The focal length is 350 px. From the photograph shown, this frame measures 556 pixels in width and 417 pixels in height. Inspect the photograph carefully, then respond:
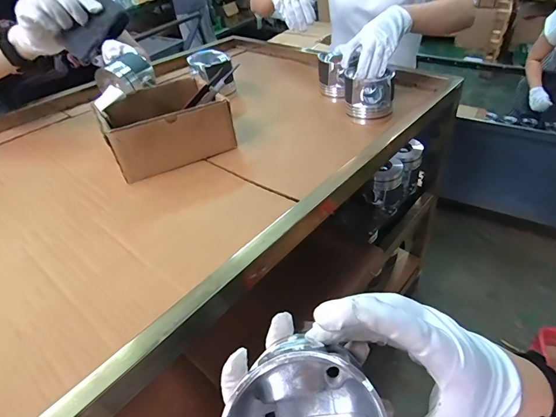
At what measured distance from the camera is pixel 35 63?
650 mm

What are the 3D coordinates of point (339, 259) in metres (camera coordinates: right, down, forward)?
(0.121, 0.099, 0.674)

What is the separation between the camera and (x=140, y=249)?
0.482 metres

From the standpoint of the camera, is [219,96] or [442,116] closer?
[219,96]

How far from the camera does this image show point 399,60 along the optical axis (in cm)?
105.3

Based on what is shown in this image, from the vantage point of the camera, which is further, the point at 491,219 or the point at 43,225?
the point at 491,219

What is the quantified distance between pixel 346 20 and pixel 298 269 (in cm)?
74.9

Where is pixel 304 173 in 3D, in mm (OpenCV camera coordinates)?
(45, -56, 567)

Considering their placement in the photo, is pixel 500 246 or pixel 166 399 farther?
pixel 500 246

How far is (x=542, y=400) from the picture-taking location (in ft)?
0.853

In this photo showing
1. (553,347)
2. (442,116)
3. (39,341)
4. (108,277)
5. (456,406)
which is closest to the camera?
(456,406)

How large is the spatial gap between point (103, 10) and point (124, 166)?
0.232 m

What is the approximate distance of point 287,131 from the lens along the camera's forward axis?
0.659 metres

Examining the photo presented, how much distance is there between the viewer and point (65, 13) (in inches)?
21.27

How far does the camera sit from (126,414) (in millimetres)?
507

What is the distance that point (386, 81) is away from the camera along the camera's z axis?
2.034 ft

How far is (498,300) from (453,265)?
25.1 cm

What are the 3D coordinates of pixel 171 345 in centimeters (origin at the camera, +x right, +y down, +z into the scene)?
(-16.6, 21.7, 57.7)

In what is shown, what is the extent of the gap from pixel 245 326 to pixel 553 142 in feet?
4.917

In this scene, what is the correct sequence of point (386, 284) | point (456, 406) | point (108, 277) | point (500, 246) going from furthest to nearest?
1. point (500, 246)
2. point (386, 284)
3. point (108, 277)
4. point (456, 406)

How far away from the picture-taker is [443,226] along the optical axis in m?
1.731

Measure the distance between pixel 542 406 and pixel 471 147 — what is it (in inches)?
68.13

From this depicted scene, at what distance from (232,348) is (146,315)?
24.5cm
